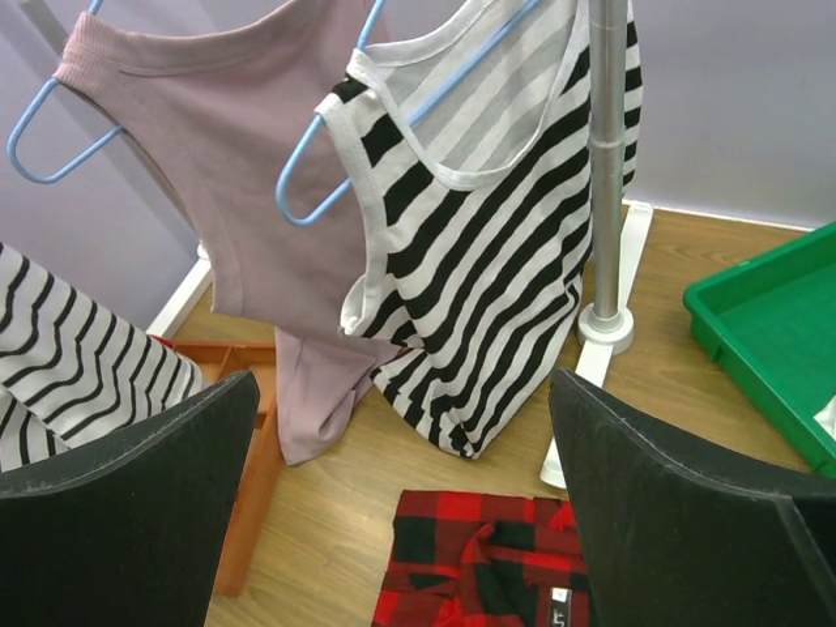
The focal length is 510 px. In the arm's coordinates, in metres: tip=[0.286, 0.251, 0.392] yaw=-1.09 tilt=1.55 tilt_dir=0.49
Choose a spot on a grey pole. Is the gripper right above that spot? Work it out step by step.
Grey pole: pixel (602, 129)
Going straight down, the gripper lands at: (513, 602)
Gap right in the image ≈ 0.116 m
Gap up in the image ≈ 0.250 m
Image right, in the arm's axes = (cos(yaw), sin(yaw)) = (cos(-1.09), sin(-1.09)) = (0.462, -0.887)
Image up, in the arm's axes = (-sin(yaw), cos(yaw)) = (0.887, 0.462)
Move = gap right · image right + gap up · image up = 0.116 · (0.462, -0.887) + 0.250 · (0.887, 0.462) = (0.275, 0.013) m
Target = tip + move = (0.286, 0.251) + (0.275, 0.013) = (0.561, 0.264) m
Length of the move = √(0.275² + 0.013²) = 0.275 m
Lined up (within 0.02 m)? 0.275 ≥ 0.02, so no
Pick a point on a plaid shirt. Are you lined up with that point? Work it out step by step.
Plaid shirt: pixel (477, 561)
Going straight down, the gripper lands at: (513, 602)
Gap right in the image ≈ -0.025 m
Gap up in the image ≈ 0.030 m
Image right, in the arm's axes = (cos(yaw), sin(yaw)) = (cos(-1.09), sin(-1.09)) = (0.462, -0.887)
Image up, in the arm's axes = (-sin(yaw), cos(yaw)) = (0.887, 0.462)
Move = gap right · image right + gap up · image up = -0.025 · (0.462, -0.887) + 0.030 · (0.887, 0.462) = (0.015, 0.036) m
Target = tip + move = (0.286, 0.251) + (0.015, 0.036) = (0.301, 0.287) m
Length of the move = √(0.015² + 0.036²) = 0.039 m
Lined up (within 0.02 m)? 0.039 ≥ 0.02, so no
